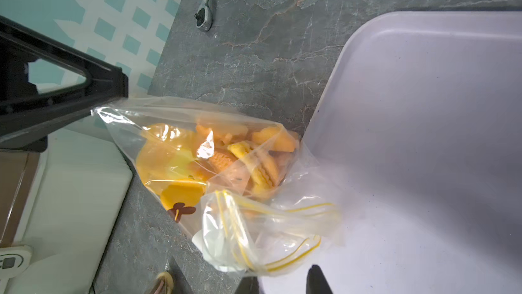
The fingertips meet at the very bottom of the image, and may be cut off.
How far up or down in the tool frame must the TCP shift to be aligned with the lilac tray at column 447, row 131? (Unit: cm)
4.1 up
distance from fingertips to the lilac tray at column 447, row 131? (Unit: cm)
14.6
